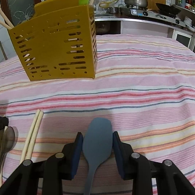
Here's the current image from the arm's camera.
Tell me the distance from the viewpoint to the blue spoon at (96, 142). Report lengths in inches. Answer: 4.3
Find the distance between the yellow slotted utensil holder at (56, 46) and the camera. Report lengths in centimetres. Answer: 16.0
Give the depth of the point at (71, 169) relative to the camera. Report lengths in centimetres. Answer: 6.2
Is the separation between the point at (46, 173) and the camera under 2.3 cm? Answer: Nope
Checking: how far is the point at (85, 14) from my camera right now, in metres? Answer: 0.122
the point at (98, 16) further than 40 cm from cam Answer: Yep
